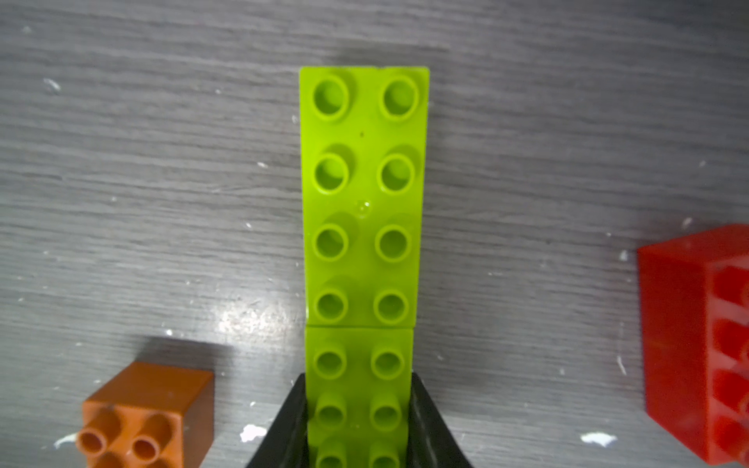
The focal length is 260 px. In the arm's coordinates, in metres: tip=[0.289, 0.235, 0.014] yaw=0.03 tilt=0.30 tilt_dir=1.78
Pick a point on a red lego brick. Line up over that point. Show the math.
Red lego brick: at (149, 413)
Where the gripper would land: (362, 385)
Gap right in the picture ≈ -0.065 m
Gap up in the picture ≈ 0.001 m
Picture right, in the arm's axes = (cos(yaw), sin(yaw)) = (cos(0.03), sin(0.03)) = (1.000, 0.030)
Picture up, in the arm's axes = (-sin(yaw), cos(yaw)) = (-0.030, 1.000)
Move = gap right * picture right + gap up * picture up = -0.065 * (1.000, 0.030) + 0.001 * (-0.030, 1.000) = (-0.065, -0.001) m
Target = tip + move = (0.289, 0.235) + (-0.065, -0.001) = (0.224, 0.234) m
Distance to move = sqrt((-0.065)^2 + (-0.001)^2) = 0.065 m
Lined up to begin with (within 0.02 m)? 0.065 >= 0.02, so no
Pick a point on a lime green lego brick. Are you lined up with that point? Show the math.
Lime green lego brick: at (357, 359)
Where the gripper would land: (362, 385)
Gap right in the picture ≈ 0.000 m
Gap up in the picture ≈ 0.022 m
Picture right, in the arm's axes = (cos(yaw), sin(yaw)) = (cos(0.03), sin(0.03)) = (1.000, 0.030)
Picture up, in the arm's axes = (-sin(yaw), cos(yaw)) = (-0.030, 1.000)
Move = gap right * picture right + gap up * picture up = 0.000 * (1.000, 0.030) + 0.022 * (-0.030, 1.000) = (-0.001, 0.022) m
Target = tip + move = (0.289, 0.235) + (-0.001, 0.022) = (0.288, 0.257) m
Distance to move = sqrt((-0.001)^2 + 0.022^2) = 0.022 m
Lined up (within 0.02 m)? 0.022 >= 0.02, so no
